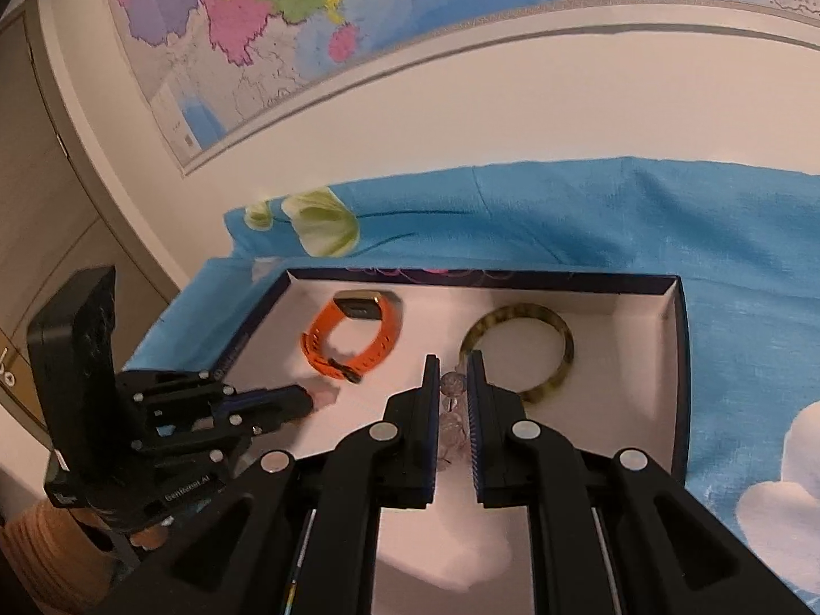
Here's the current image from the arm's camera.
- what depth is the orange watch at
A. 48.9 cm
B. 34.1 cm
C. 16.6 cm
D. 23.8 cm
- D
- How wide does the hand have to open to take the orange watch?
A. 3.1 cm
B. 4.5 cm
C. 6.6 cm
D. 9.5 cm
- C
